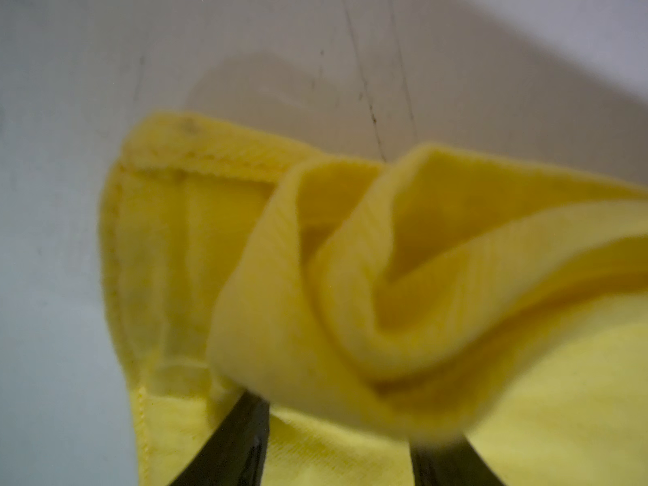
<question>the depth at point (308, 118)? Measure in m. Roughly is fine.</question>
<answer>0.08 m.</answer>
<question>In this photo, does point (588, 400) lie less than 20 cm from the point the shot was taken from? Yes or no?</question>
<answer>Yes.</answer>
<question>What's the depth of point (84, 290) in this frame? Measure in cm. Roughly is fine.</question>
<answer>9 cm.</answer>
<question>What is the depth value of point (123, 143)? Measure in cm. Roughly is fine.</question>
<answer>8 cm.</answer>
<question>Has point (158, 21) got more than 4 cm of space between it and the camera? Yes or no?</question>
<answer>Yes.</answer>
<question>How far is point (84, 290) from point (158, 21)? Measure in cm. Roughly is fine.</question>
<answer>8 cm.</answer>
